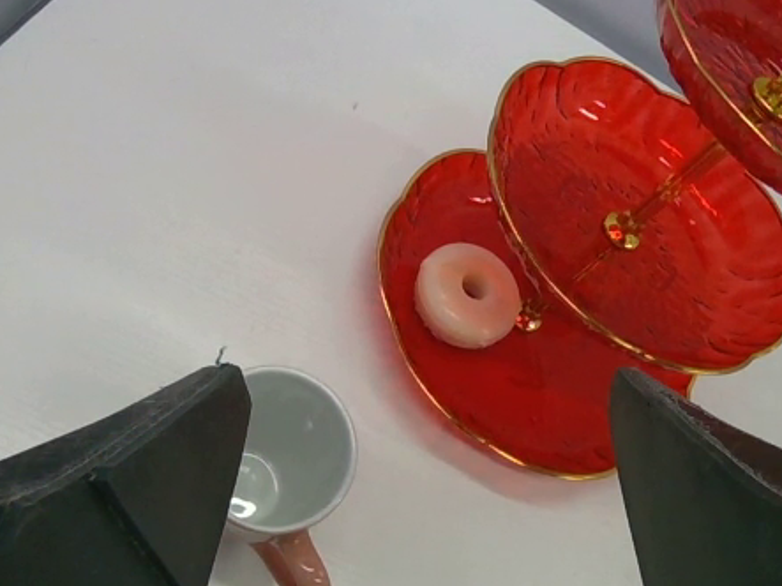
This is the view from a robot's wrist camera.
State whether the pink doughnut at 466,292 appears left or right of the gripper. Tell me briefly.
Relative to my fingers, the pink doughnut at 466,292 is on my right.
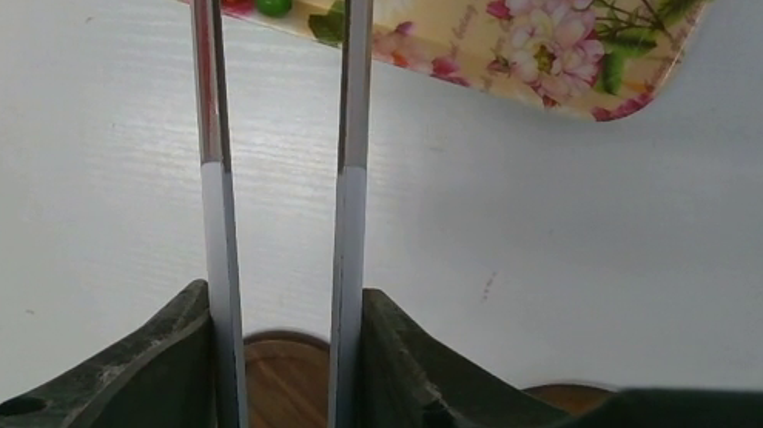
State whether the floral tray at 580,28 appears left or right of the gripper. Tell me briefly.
Relative to my fingers, the floral tray at 580,28 is on my right.
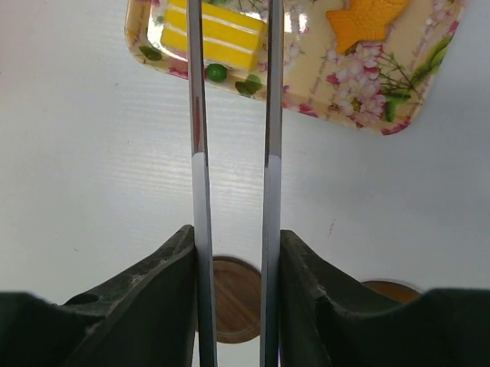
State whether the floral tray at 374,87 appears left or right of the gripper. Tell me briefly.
Relative to my fingers, the floral tray at 374,87 is on my right.
